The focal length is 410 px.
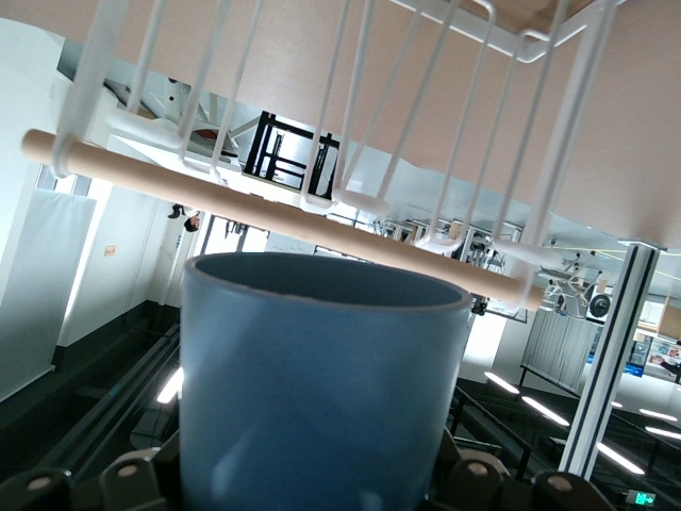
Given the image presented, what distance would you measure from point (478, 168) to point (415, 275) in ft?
1.69

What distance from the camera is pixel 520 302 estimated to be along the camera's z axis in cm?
20.8

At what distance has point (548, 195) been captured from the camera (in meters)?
0.17

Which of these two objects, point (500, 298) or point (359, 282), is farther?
point (500, 298)

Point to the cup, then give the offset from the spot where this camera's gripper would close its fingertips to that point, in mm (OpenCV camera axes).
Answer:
(319, 394), offset (6, -36, -85)

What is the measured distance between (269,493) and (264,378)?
0.03m

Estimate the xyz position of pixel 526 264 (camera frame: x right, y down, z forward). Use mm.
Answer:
(90, 2, 203)

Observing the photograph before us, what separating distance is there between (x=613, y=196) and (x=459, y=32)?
39.2 centimetres

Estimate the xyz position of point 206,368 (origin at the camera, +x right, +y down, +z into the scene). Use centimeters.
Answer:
(-2.9, 2.3, 8.7)

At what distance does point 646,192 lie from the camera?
494 millimetres

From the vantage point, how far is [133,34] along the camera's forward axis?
0.46 meters

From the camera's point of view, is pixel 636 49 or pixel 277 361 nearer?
pixel 277 361

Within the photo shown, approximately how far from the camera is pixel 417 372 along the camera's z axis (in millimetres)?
85

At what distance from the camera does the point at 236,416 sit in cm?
8.4

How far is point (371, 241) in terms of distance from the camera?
0.20m

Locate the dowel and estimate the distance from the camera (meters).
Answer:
(267,214), 0.184 meters

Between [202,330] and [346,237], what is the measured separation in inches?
4.44

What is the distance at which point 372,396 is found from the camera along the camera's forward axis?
0.08 metres

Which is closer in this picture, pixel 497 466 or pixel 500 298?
pixel 497 466
